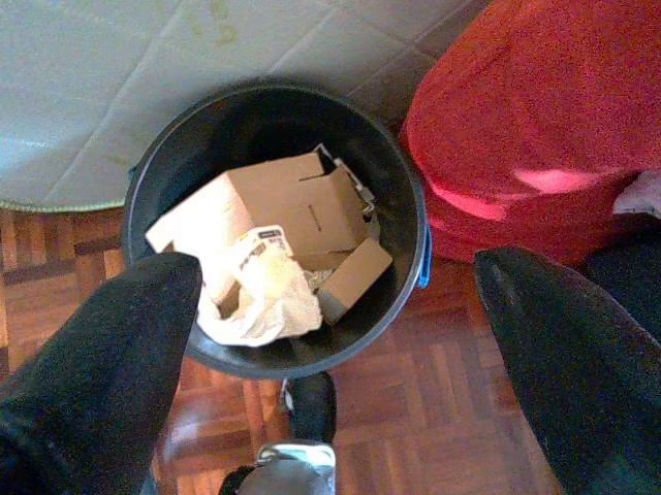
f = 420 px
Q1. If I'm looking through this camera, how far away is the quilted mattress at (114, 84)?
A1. approximately 15.2 inches

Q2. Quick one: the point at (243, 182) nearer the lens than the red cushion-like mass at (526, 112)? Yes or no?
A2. no

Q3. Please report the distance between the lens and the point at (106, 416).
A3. approximately 2.4 inches

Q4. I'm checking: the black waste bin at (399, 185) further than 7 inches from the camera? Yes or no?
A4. yes

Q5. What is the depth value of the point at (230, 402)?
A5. approximately 26.6 inches

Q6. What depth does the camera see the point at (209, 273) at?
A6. approximately 20.4 inches

